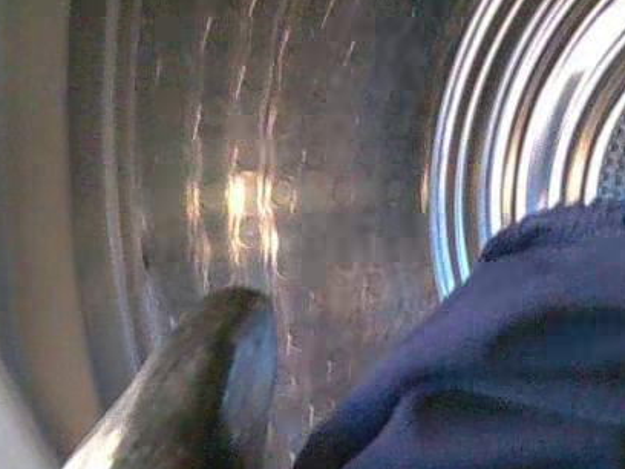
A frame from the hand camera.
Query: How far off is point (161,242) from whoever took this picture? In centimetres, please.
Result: 38.0 centimetres
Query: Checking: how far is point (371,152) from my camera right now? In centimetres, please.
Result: 51.3 centimetres
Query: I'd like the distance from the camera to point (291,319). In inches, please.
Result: 17.7 inches
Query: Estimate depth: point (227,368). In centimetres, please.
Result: 6.8 centimetres
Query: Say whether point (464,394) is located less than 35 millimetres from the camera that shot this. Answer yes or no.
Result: no
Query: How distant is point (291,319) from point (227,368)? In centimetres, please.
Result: 38.6 centimetres
